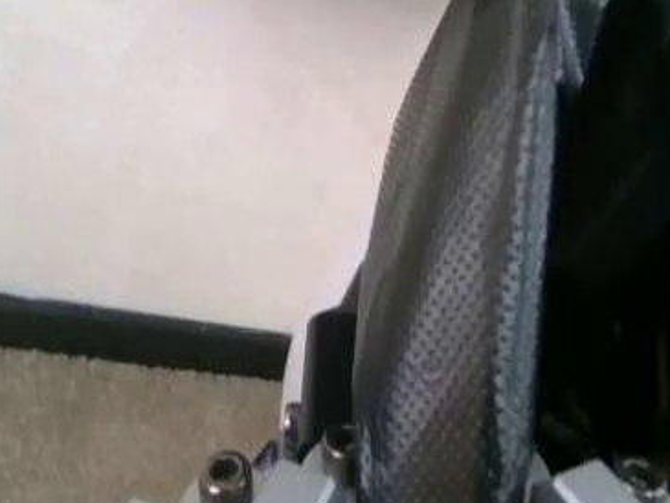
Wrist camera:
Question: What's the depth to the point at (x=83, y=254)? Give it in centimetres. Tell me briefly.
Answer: 52.0 centimeters or so.

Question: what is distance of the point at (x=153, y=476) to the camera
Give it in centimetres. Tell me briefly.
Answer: Estimated at 54.2 centimeters.

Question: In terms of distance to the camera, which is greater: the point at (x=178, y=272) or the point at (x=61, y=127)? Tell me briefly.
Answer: Looks like the point at (x=178, y=272).

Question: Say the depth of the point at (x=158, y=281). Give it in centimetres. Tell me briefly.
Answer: 56.0 centimeters or so.

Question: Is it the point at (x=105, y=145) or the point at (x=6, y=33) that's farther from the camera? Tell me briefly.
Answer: It would be the point at (x=105, y=145).

